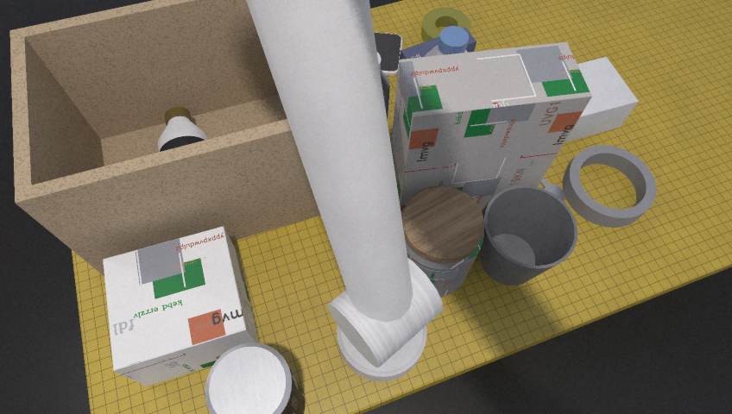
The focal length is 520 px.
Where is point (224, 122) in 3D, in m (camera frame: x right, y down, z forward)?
(-0.179, -0.108, 0.658)

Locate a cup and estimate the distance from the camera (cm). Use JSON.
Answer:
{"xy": [526, 234], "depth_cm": 57.7}

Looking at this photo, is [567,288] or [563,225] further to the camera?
[567,288]

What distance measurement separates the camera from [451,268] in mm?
477

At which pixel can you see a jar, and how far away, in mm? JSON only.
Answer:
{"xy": [443, 235], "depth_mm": 471}

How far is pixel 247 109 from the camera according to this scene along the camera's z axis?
668 mm

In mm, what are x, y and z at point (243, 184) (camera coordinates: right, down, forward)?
(-117, -22, 494)

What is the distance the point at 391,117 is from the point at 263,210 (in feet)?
0.723

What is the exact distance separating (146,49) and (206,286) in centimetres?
26.9

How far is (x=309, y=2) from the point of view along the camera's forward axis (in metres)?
0.199

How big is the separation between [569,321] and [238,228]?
366 mm

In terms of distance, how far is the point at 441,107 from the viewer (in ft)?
1.338

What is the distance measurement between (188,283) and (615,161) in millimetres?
505

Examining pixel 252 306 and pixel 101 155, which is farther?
pixel 101 155

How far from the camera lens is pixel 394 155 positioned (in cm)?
52.9

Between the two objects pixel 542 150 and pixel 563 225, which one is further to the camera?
pixel 563 225

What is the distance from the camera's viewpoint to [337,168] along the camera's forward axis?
27.1 cm

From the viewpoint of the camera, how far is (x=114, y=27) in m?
0.519

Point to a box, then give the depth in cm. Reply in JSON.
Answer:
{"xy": [176, 306], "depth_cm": 46.5}

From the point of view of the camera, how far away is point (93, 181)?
42.1cm
